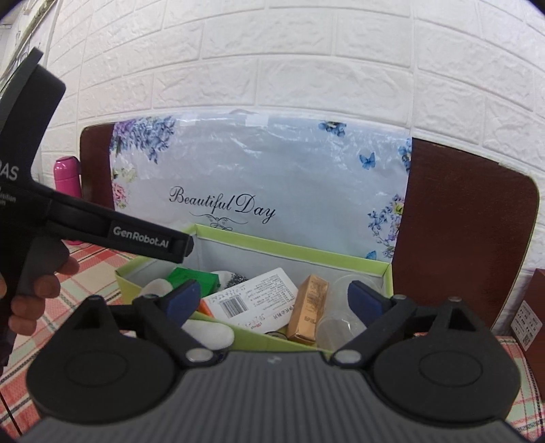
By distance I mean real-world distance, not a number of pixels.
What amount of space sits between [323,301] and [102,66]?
61.0 centimetres

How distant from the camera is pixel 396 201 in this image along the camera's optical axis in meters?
0.266

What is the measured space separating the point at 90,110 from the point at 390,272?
25.59 inches

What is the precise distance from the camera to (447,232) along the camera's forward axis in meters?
0.252

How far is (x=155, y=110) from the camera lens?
1.196 ft

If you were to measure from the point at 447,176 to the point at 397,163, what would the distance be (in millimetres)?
64

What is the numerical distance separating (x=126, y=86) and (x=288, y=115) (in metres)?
0.333

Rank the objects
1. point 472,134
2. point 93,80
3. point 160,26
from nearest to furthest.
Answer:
point 472,134, point 160,26, point 93,80

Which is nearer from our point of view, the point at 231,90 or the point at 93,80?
the point at 231,90

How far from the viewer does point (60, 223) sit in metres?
0.087

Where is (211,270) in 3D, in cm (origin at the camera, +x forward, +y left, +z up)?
(37.4, 9.5, -7.6)

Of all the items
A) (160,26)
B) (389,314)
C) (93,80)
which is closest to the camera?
(389,314)

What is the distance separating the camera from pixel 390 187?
264mm

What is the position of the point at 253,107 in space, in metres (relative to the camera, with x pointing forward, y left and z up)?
(0.313, 0.026, 0.150)

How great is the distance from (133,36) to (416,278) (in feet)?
2.060

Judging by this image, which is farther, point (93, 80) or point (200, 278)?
point (93, 80)

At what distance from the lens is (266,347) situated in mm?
173

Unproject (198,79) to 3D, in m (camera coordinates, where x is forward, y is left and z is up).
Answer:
(0.325, 0.111, 0.211)

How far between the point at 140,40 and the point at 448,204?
0.560 m

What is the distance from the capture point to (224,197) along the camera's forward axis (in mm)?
336

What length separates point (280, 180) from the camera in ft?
0.997

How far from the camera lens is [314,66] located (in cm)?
27.1

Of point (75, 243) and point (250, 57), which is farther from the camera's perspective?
point (75, 243)
